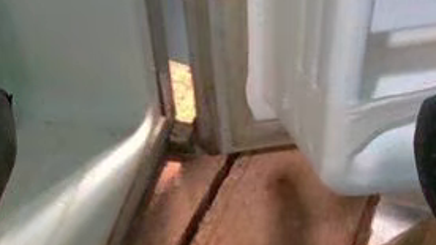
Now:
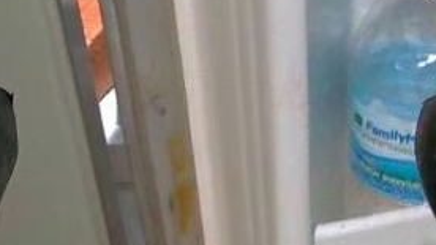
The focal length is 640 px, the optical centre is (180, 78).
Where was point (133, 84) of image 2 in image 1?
out of view
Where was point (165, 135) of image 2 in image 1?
out of view
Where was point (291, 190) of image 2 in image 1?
out of view
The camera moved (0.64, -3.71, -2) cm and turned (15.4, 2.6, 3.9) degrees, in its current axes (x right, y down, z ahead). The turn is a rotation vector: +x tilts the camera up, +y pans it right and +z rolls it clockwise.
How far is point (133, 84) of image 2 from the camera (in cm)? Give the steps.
Match in image 1: out of view, so can't triangulate
Estimated depth ≈ 28.9 cm
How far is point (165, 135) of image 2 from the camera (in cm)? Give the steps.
Match in image 1: out of view, so can't triangulate
Estimated depth ≈ 29.4 cm
